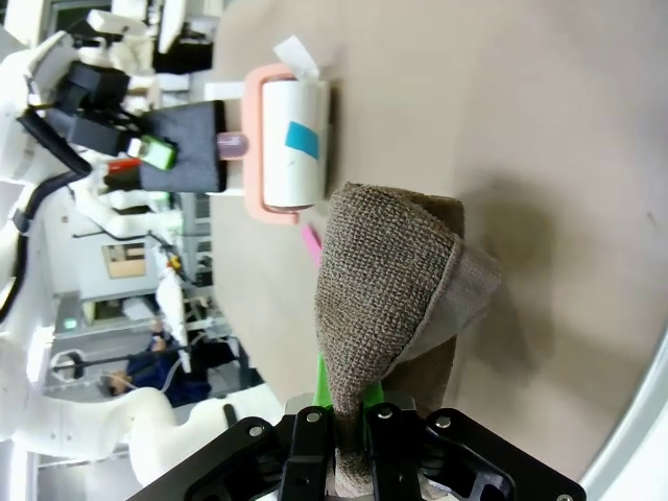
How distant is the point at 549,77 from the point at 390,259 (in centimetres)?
13.0

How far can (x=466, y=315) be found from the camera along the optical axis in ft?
0.380

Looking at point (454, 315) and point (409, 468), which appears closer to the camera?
point (409, 468)

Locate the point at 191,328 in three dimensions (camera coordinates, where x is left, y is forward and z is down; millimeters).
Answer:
(855, 2148, 424)

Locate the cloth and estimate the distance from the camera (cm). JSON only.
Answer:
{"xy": [386, 283], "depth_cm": 11.1}

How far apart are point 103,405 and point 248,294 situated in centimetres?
44.2

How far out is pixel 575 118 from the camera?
0.470 feet

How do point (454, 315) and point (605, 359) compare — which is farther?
point (605, 359)

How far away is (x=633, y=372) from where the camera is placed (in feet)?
0.425

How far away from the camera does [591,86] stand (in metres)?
0.132

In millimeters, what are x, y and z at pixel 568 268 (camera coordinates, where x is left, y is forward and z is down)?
(-112, 159, 5)

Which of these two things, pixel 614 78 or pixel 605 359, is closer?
pixel 614 78

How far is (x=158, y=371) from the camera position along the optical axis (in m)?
2.334

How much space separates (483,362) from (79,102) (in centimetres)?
41.9

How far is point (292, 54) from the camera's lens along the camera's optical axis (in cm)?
27.0

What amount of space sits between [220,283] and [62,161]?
0.474 meters

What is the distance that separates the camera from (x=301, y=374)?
45.4cm

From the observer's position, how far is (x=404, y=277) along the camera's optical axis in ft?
0.360
